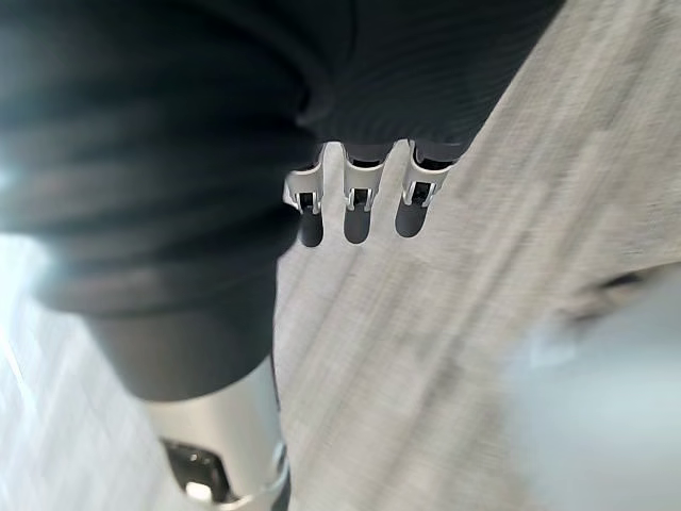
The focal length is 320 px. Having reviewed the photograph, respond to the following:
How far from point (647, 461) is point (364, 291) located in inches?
17.03

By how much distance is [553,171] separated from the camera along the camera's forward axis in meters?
0.494

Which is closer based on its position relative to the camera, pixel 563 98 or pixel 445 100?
pixel 445 100

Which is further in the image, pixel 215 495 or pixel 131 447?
pixel 131 447

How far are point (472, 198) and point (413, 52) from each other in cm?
52.4

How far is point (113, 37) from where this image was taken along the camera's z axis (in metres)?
0.036

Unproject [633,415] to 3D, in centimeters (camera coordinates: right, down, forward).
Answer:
(18.3, 9.0, 19.3)

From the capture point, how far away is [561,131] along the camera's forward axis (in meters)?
0.490

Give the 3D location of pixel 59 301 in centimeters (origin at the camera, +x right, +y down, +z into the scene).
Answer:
(-4.3, 0.5, 4.9)

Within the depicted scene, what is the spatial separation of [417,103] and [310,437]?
2.141 ft

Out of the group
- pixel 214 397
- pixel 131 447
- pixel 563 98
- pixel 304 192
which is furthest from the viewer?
pixel 131 447

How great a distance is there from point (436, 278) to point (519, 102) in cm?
30.5

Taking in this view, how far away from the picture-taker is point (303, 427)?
24.38 inches

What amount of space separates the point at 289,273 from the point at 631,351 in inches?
19.94

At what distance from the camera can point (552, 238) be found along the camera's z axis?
19.61 inches

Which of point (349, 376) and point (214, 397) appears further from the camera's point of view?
point (349, 376)

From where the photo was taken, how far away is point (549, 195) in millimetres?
497

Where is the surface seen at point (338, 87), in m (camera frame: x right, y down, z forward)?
(0.001, -0.035, 0.062)

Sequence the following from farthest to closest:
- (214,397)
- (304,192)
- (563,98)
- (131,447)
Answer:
1. (131,447)
2. (563,98)
3. (304,192)
4. (214,397)

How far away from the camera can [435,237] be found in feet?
1.807

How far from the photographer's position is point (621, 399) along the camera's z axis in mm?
205

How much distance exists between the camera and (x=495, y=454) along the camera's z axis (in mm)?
509

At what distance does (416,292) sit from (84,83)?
55.4 centimetres
